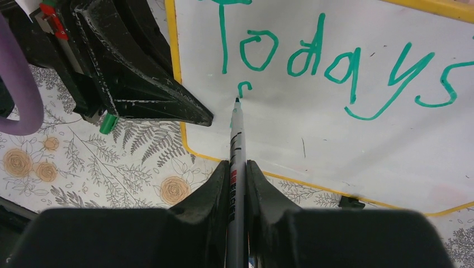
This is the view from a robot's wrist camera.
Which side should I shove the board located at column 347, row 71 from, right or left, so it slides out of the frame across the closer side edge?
left
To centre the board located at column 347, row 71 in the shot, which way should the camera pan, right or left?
right
